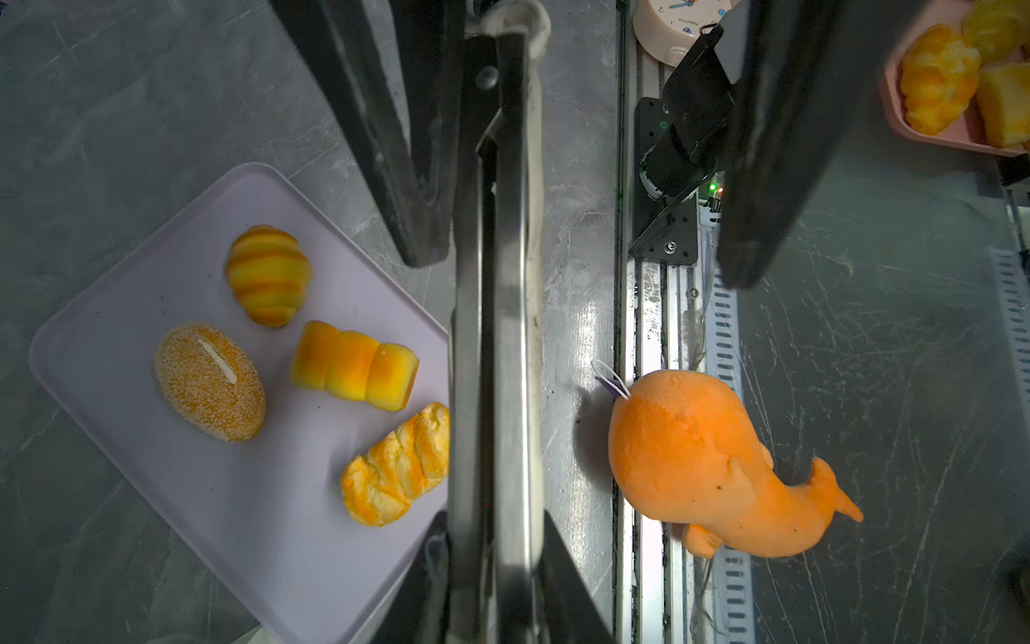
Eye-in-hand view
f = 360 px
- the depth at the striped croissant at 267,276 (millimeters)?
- 317 millimeters
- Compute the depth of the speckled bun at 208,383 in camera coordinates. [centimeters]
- 29.0 centimeters
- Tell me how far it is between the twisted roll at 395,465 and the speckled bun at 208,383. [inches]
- 6.4 inches
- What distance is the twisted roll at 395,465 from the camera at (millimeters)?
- 295 millimeters
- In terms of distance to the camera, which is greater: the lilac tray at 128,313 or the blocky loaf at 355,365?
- the lilac tray
